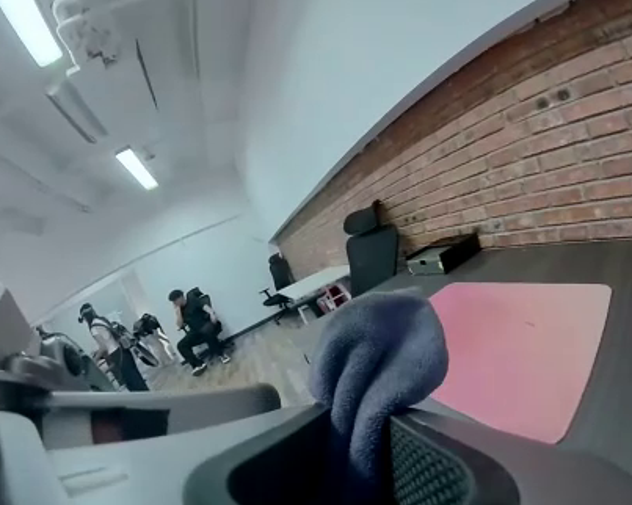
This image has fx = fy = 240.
Work out how far the surface at (416, 190) is from the surface at (268, 178). I need it in cm.
=> about 207.2 centimetres
Between the surface at (284, 350) and the surface at (232, 427), what's the distance (cm)?
=> about 287.6 centimetres
I wonder if the surface at (526, 259) is further away from the camera than the surface at (232, 427). Answer yes or no.
=> yes
Which sits in front relative to the camera, the surface at (461, 472) or the surface at (400, 127)?
=> the surface at (461, 472)
Depth reading at the surface at (416, 190) (cm)?
=> about 110.3 centimetres
Quick one: depth of the surface at (284, 350) (cm)?
=> about 270.2 centimetres
